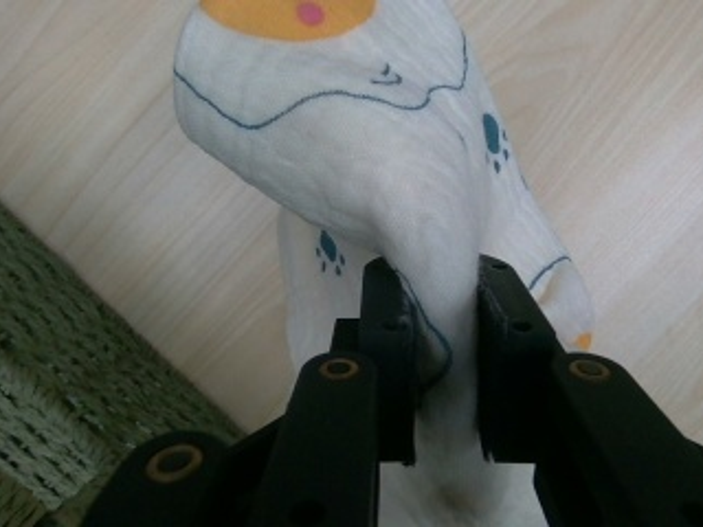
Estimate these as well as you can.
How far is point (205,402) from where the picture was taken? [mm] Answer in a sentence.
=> That's 241mm.
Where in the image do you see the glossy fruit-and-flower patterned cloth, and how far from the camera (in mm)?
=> I don't see the glossy fruit-and-flower patterned cloth anywhere in the frame.
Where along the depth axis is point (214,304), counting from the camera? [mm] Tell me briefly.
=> Looks like 242mm.
